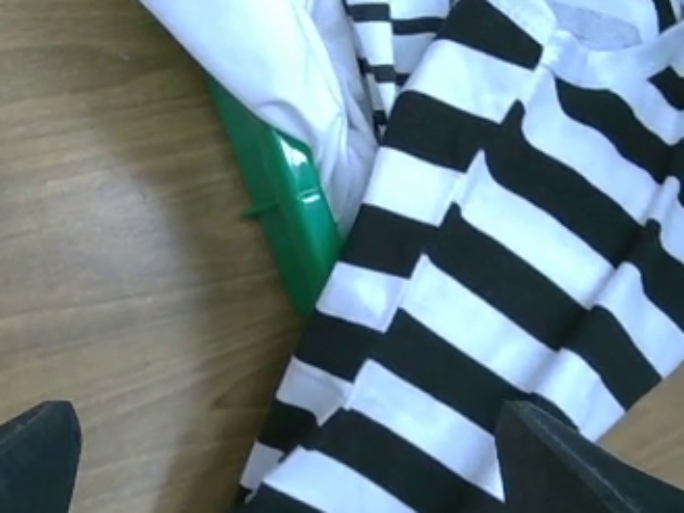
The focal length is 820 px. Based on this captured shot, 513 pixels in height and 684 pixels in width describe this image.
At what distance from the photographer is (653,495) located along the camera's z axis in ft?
0.31

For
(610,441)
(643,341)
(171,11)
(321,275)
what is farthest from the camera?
(610,441)

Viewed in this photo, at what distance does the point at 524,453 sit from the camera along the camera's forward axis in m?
0.13

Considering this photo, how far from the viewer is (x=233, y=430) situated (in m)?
0.31

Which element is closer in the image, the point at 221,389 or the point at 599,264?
the point at 599,264

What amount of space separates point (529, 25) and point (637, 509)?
22.8 centimetres

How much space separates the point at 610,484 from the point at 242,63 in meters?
0.18

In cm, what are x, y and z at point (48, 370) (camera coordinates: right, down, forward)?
(-10.2, 4.0, 27.9)

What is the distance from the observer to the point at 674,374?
1.435 feet

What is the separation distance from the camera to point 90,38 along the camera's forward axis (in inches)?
11.69

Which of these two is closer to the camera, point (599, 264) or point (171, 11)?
point (171, 11)

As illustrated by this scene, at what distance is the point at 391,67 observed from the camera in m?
0.27

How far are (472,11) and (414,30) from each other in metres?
0.02

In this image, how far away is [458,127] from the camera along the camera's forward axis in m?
0.28

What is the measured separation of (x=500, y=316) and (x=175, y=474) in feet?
0.43

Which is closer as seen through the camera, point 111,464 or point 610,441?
point 111,464

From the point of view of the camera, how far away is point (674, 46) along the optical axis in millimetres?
321

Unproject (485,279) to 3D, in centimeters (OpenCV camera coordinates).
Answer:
(4.8, 0.8, 27.3)

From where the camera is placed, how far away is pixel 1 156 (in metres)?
0.28

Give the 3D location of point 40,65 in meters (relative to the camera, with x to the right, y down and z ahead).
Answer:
(-0.106, -0.067, 0.288)

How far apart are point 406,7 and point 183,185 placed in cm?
10.3

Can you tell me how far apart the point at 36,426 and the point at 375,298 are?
5.96 inches

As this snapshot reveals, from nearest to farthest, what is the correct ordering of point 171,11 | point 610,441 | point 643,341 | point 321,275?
point 171,11 → point 321,275 → point 643,341 → point 610,441
